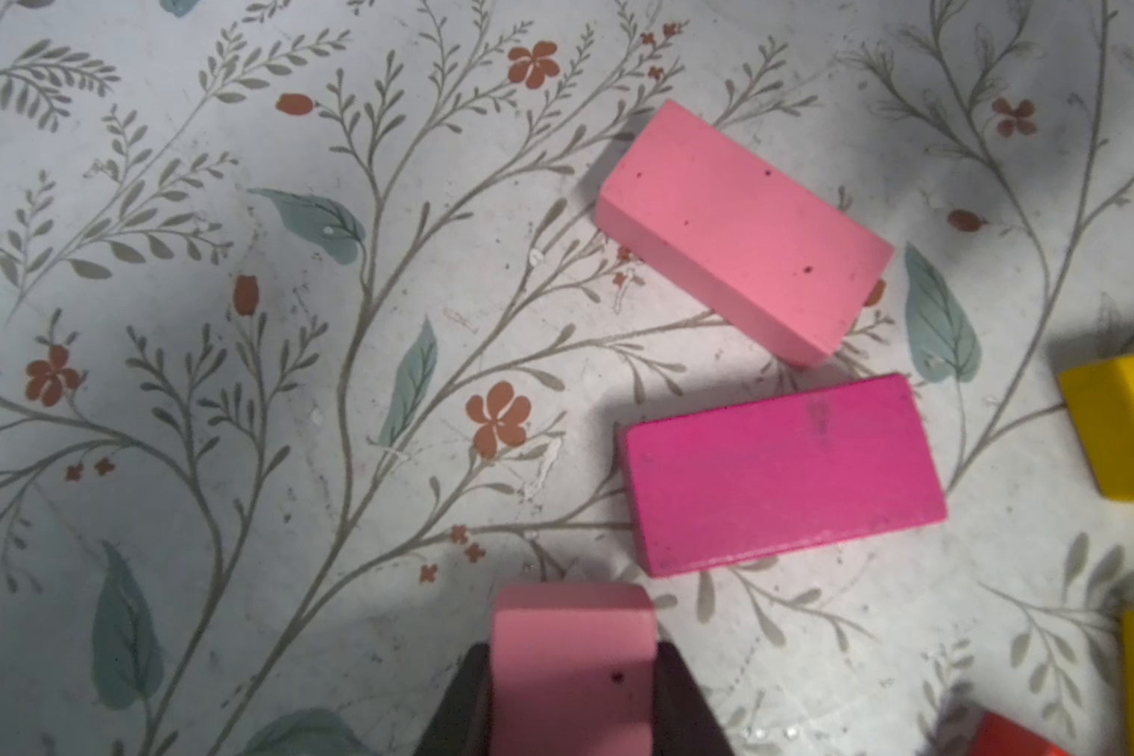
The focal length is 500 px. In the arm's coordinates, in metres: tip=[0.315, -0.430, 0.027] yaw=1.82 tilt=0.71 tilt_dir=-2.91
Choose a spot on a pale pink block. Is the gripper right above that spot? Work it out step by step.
Pale pink block: at (572, 711)
Where the gripper would land: (567, 667)
Offset right in the picture ~ 0.000 m
Offset up in the picture ~ -0.002 m
Picture right, in the arm's axes = (cos(yaw), sin(yaw)) = (cos(1.82), sin(1.82)) = (-0.247, 0.969)
Picture up, in the arm's axes = (-sin(yaw), cos(yaw)) = (-0.969, -0.247)
Move = offset right * picture right + offset up * picture up = 0.000 * (-0.247, 0.969) + (-0.002) * (-0.969, -0.247) = (0.002, 0.000) m
Goal = tip + move = (0.315, -0.430) + (0.002, 0.000) = (0.317, -0.430) m
Distance to move = sqrt(0.002**2 + 0.000**2) = 0.002 m
Lined up (within 0.02 m)? 0.002 < 0.02, so yes
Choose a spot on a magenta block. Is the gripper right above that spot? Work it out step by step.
Magenta block: at (781, 473)
Where the gripper would land: (567, 667)
Offset right in the picture ~ 0.043 m
Offset up in the picture ~ 0.034 m
Picture right, in the arm's axes = (cos(yaw), sin(yaw)) = (cos(1.82), sin(1.82)) = (-0.247, 0.969)
Picture up, in the arm's axes = (-sin(yaw), cos(yaw)) = (-0.969, -0.247)
Move = offset right * picture right + offset up * picture up = 0.043 * (-0.247, 0.969) + 0.034 * (-0.969, -0.247) = (-0.044, 0.033) m
Goal = tip + move = (0.315, -0.430) + (-0.044, 0.033) = (0.271, -0.397) m
Distance to move = sqrt((-0.044)**2 + 0.033**2) = 0.055 m
Lined up (within 0.02 m)? 0.055 >= 0.02, so no
